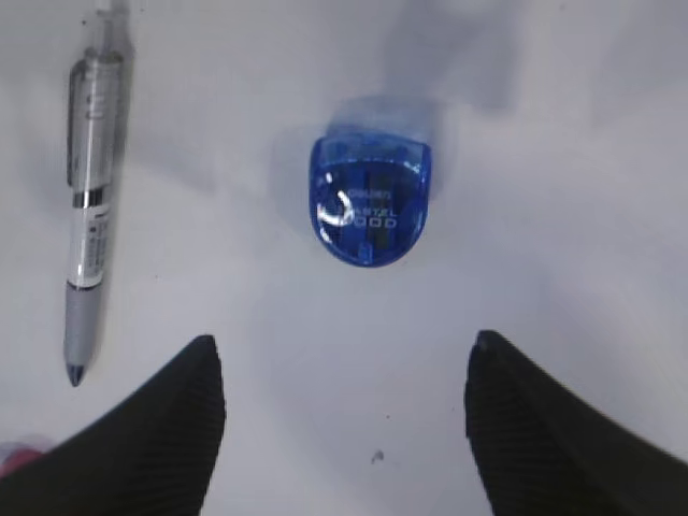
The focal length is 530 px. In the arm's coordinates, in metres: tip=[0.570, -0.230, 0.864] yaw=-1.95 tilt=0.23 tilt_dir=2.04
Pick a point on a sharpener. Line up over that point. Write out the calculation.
Sharpener: pixel (371, 213)
Spot straight below the gripper: (361, 235)
Gap right in the image ≈ 0.002 m
Gap up in the image ≈ 0.008 m
Image right, in the arm's axes = (cos(yaw), sin(yaw)) = (cos(-1.95), sin(-1.95)) = (-0.370, -0.929)
Image up, in the arm's axes = (-sin(yaw), cos(yaw)) = (0.929, -0.370)
Move = gap right × image right + gap up × image up = 0.002 × (-0.370, -0.929) + 0.008 × (0.929, -0.370) = (0.007, -0.005) m
New position = tip + move = (0.570, -0.230) + (0.007, -0.005) = (0.577, -0.235) m
Length of the move = √(0.007² + (-0.005)²) = 0.009 m
Lined up before the move (within 0.02 m)? 0.009 < 0.02, so yes
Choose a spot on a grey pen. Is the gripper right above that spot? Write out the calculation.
Grey pen: pixel (91, 204)
Spot straight below the gripper: (361, 235)
Gap right in the image ≈ -0.092 m
Gap up in the image ≈ -0.003 m
Image right, in the arm's axes = (cos(yaw), sin(yaw)) = (cos(-1.95), sin(-1.95)) = (-0.370, -0.929)
Image up, in the arm's axes = (-sin(yaw), cos(yaw)) = (0.929, -0.370)
Move = gap right × image right + gap up × image up = -0.092 × (-0.370, -0.929) + (-0.003) × (0.929, -0.370) = (0.031, 0.087) m
New position = tip + move = (0.570, -0.230) + (0.031, 0.087) = (0.601, -0.143) m
Length of the move = √(0.031² + 0.087²) = 0.092 m
Lined up (within 0.02 m)? 0.092 ≥ 0.02, so no
